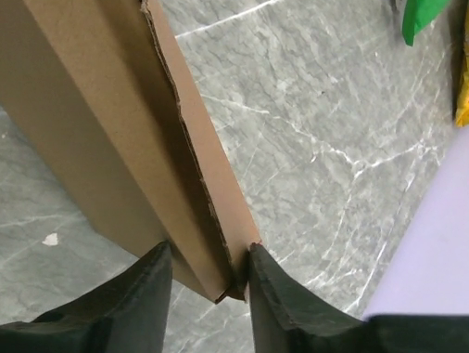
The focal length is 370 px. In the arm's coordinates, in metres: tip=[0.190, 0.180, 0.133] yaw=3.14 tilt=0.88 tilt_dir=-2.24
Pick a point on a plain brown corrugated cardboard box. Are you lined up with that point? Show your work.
Plain brown corrugated cardboard box: at (82, 62)
Going straight down, the gripper lands at: (208, 252)
Offset right in the image ~ -0.045 m
Offset up in the image ~ 0.068 m
Image right, in the arm's axes = (cos(yaw), sin(yaw)) = (cos(3.14), sin(3.14)) = (-1.000, 0.002)
Image up, in the arm's axes = (-sin(yaw), cos(yaw)) = (-0.002, -1.000)
Move = offset right * image right + offset up * image up = -0.045 * (-1.000, 0.002) + 0.068 * (-0.002, -1.000) = (0.045, -0.068) m
New position = tip + move = (0.190, 0.180) + (0.045, -0.068) = (0.235, 0.112) m
Length of the move = sqrt(0.045**2 + (-0.068)**2) = 0.082 m
Lined up (within 0.02 m)? 0.082 >= 0.02, so no
